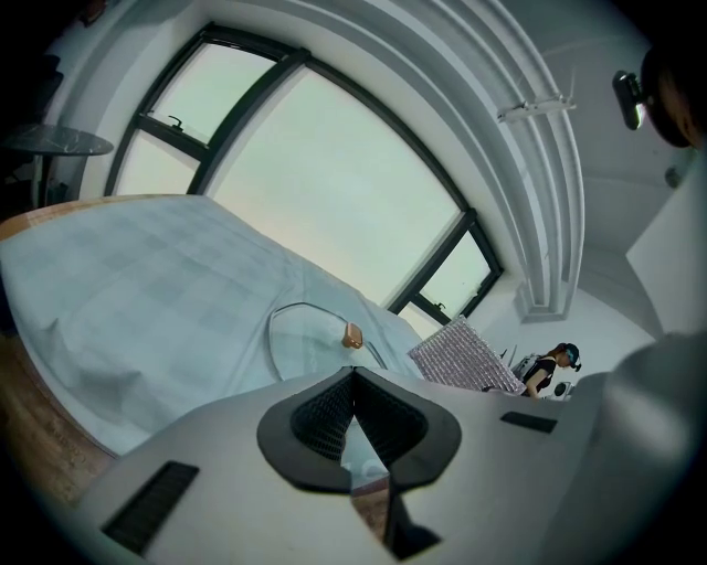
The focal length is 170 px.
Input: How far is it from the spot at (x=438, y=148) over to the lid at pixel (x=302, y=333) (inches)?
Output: Estimated: 51.4 in.
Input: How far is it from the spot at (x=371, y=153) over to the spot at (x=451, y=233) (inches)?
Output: Estimated: 33.7 in.
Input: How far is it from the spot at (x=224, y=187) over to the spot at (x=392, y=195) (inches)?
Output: Estimated: 44.2 in.
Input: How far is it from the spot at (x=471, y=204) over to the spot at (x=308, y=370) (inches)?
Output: Estimated: 61.3 in.
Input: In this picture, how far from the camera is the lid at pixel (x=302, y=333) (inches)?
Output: Approximately 12.9 in.
